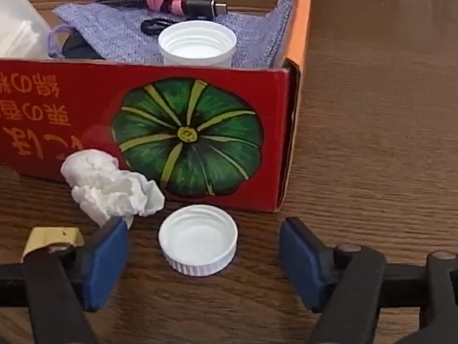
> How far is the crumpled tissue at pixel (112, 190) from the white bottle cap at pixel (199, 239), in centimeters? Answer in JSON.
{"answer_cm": 4.0}
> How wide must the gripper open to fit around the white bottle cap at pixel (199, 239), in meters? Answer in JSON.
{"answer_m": 0.031}
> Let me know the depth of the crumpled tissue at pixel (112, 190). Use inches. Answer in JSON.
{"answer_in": 6.7}
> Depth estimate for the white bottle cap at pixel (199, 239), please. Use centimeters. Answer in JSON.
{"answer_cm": 16.6}
